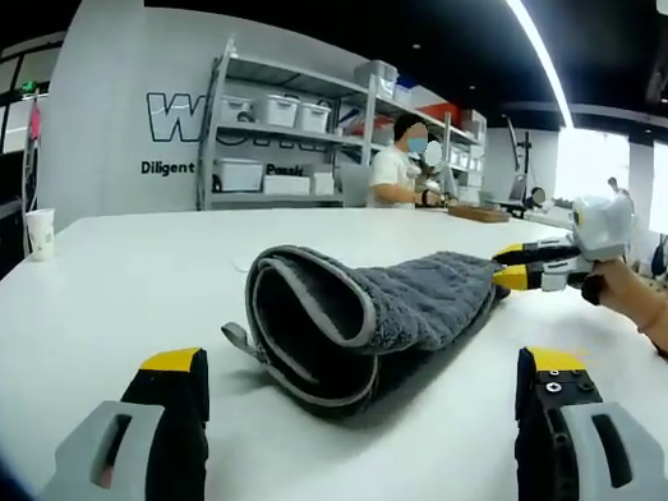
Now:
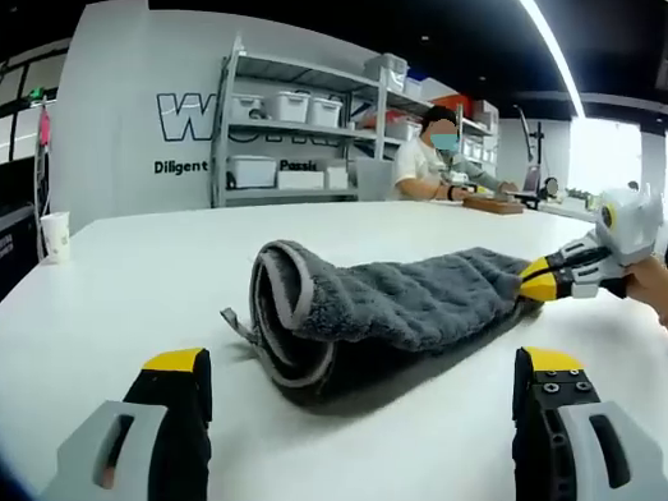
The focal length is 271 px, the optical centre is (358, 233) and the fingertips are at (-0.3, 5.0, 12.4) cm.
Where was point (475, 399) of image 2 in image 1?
[466, 399]
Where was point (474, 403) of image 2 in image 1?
[463, 402]
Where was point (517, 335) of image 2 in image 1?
[499, 333]
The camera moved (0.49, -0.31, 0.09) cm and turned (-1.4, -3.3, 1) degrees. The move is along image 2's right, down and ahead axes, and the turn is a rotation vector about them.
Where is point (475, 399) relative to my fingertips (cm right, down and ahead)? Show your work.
Same point in image 1: (466, 399)
Lens distortion: too large to triangulate
Depth ≈ 15.1 cm
Right of the camera ≈ 8.2 cm
Down from the camera ≈ 11.6 cm
Offset = (right, down, depth) − fingertips = (8.2, 11.6, 15.1) − (-0.3, 5.0, 12.4) = (8.5, 6.6, 2.7) cm
Would closing now pinch that exact spot? no
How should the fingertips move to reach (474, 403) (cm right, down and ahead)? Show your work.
Same point in image 1: (463, 402)
Lens distortion: too large to triangulate
Depth ≈ 14.7 cm
Right of the camera ≈ 7.9 cm
Down from the camera ≈ 11.6 cm
Offset = (right, down, depth) − fingertips = (7.9, 11.6, 14.7) − (-0.3, 5.0, 12.4) = (8.2, 6.6, 2.3) cm
Would closing now pinch that exact spot? no
